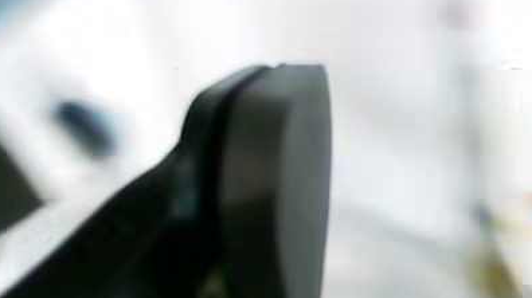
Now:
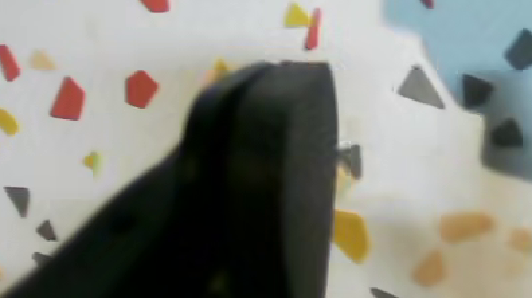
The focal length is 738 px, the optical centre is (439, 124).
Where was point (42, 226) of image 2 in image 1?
out of view
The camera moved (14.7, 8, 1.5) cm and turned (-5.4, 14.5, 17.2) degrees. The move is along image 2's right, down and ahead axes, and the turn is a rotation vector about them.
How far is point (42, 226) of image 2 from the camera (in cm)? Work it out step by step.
In image 1: out of view, so can't triangulate
Estimated depth ≈ 20.2 cm
